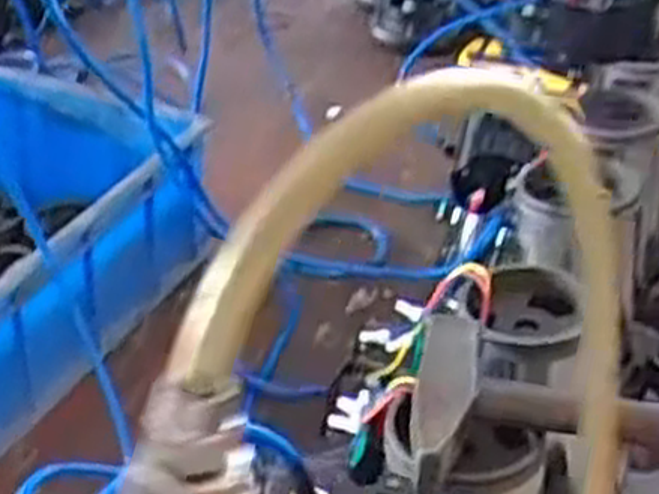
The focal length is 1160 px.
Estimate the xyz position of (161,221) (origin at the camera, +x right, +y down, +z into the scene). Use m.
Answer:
(-0.153, -0.023, 1.048)

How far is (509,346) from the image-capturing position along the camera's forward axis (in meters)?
0.742

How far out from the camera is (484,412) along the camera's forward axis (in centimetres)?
67.7

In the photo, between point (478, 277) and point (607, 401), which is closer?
point (607, 401)

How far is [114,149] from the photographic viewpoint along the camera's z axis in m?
1.167

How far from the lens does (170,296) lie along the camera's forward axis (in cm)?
109.6

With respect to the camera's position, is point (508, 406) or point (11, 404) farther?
point (11, 404)

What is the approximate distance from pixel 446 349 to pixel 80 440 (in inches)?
14.64

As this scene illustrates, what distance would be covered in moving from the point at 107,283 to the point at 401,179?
0.398m

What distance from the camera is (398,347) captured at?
83.8 centimetres

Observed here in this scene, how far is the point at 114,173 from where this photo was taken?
117.1 cm

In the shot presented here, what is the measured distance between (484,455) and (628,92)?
0.488m

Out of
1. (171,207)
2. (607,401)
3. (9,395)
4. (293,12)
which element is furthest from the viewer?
(293,12)

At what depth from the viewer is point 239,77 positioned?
151.5cm

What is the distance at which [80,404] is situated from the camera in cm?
92.7

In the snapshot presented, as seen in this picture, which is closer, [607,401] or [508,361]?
[607,401]

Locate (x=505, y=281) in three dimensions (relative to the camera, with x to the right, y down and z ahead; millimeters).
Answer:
(120, 24, 813)

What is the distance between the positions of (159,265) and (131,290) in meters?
0.036

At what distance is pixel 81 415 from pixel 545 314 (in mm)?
380

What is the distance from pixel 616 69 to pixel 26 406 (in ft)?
2.001

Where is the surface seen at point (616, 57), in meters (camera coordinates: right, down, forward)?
(0.270, -0.178, 1.129)

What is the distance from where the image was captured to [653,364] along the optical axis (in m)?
0.973

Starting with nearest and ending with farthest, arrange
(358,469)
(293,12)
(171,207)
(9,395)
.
1. (358,469)
2. (9,395)
3. (171,207)
4. (293,12)
